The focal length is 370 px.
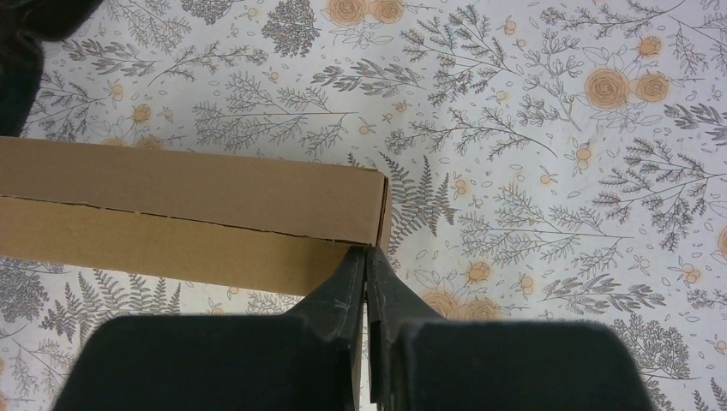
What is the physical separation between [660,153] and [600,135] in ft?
0.182

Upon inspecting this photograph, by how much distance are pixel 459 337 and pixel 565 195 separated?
0.358 metres

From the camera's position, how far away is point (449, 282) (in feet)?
1.143

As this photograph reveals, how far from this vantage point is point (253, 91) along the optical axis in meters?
0.374

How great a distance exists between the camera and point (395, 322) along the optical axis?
7.5cm

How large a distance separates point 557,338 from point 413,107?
0.346 metres

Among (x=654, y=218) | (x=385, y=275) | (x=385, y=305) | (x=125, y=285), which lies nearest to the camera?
(x=385, y=305)

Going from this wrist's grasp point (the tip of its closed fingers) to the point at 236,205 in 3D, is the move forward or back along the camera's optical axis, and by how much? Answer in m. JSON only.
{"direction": "forward", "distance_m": 0.029}

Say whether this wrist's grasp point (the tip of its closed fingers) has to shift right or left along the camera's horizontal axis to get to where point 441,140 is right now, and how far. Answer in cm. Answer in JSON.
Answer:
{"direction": "right", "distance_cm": 7.2}

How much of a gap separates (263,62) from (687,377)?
0.494m

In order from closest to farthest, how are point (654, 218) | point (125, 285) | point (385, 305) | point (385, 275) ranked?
point (385, 305), point (385, 275), point (654, 218), point (125, 285)

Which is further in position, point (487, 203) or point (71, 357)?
point (71, 357)

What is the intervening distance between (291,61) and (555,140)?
0.880 feet

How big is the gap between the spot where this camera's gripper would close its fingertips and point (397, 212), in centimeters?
20.9

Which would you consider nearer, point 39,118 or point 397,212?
point 397,212

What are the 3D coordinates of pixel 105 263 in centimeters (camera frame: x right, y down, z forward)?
(-13.9, 2.8, 19.5)

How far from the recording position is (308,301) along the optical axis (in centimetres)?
8.9

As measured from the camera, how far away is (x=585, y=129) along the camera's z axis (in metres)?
0.344

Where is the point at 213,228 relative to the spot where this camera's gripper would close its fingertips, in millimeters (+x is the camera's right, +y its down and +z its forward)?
(-74, -9, 30)

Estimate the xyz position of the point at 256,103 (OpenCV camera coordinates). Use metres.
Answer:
(-0.111, -0.108, 0.373)

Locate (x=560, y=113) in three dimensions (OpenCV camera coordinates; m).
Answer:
(0.182, -0.091, 0.347)

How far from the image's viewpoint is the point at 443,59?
359mm

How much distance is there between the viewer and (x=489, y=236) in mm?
347

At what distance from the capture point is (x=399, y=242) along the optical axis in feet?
1.161

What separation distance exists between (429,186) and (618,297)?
19.9 centimetres

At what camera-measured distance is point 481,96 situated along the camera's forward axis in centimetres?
35.4
